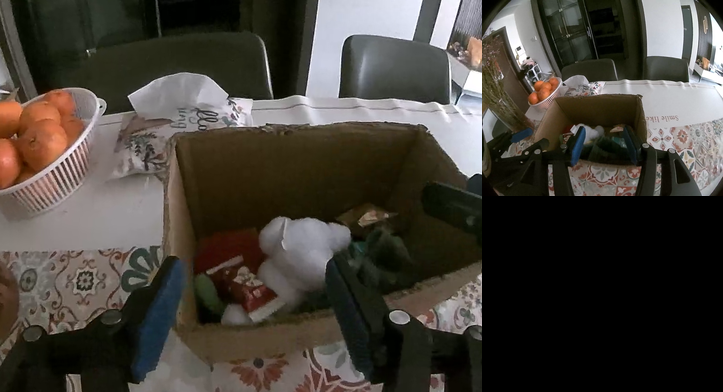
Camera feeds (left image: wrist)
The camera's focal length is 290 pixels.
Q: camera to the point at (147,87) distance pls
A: approximately 0.342 meters
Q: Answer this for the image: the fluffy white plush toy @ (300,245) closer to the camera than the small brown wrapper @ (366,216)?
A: yes
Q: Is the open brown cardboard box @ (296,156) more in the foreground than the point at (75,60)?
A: yes
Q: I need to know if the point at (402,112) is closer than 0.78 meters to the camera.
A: yes
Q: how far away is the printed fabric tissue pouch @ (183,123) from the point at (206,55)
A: approximately 0.196 meters
